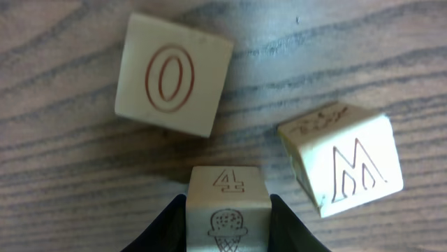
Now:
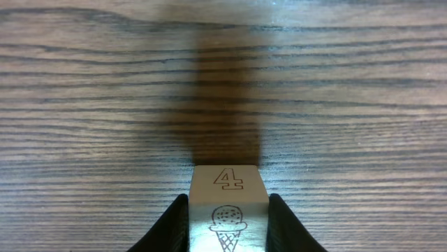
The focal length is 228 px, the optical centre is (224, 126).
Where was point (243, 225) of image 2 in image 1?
moved
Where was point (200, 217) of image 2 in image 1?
moved
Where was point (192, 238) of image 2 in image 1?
moved
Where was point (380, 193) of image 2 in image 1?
out of view
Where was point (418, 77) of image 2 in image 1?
out of view
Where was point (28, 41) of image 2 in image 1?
out of view
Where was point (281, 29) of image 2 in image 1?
out of view
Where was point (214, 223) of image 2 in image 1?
moved
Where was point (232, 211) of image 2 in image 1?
moved
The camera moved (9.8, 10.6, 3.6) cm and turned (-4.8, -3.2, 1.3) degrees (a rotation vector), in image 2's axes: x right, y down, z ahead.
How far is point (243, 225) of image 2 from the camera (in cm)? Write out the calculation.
Match in image 1: it moved, so can't triangulate
Depth ≈ 8.5 cm
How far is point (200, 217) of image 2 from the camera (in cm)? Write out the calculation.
Match in image 1: it moved, so can't triangulate
Depth ≈ 8.3 cm
